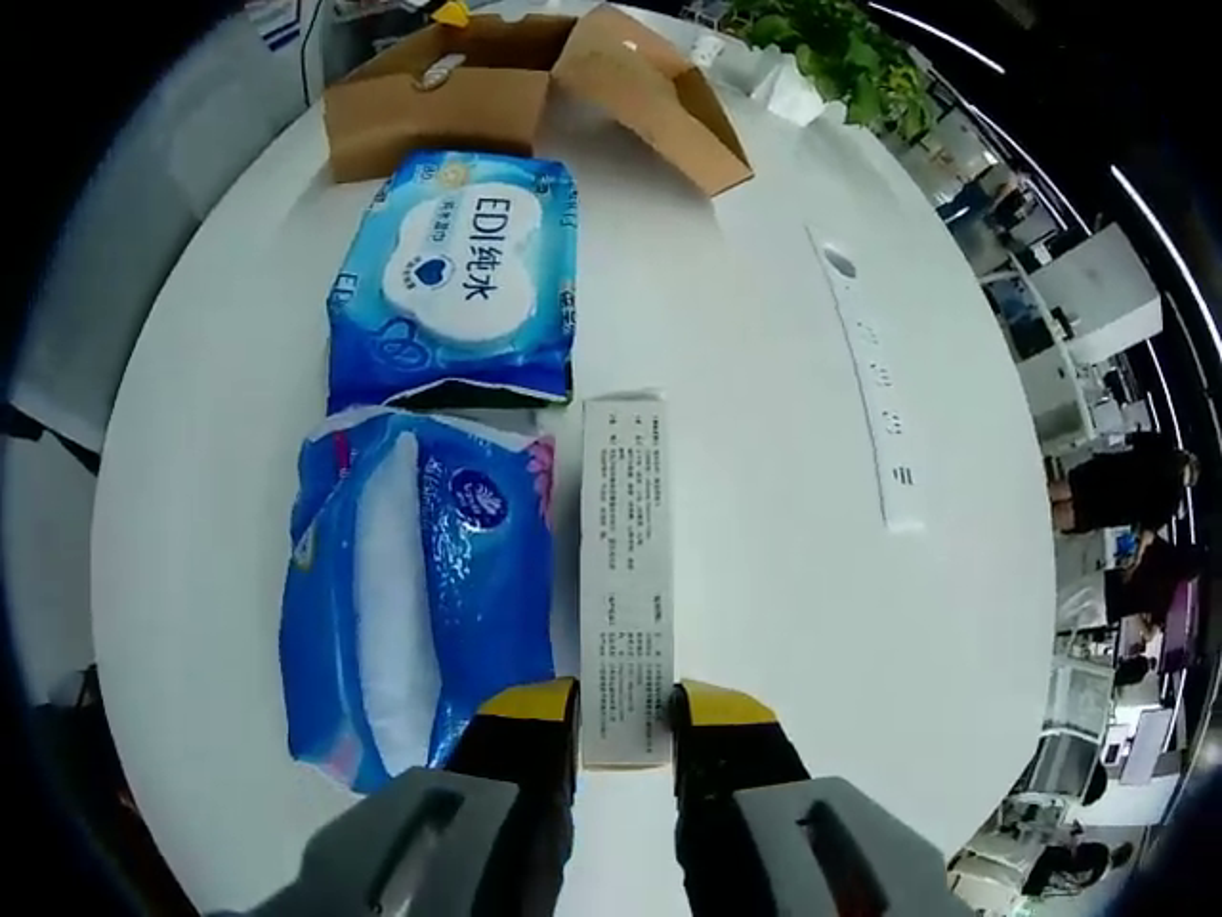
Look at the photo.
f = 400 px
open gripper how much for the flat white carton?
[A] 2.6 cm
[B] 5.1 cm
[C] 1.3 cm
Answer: [A] 2.6 cm
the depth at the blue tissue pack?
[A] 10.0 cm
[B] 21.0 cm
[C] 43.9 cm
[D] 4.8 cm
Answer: [A] 10.0 cm
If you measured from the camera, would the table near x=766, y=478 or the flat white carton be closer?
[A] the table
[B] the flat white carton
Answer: [B] the flat white carton
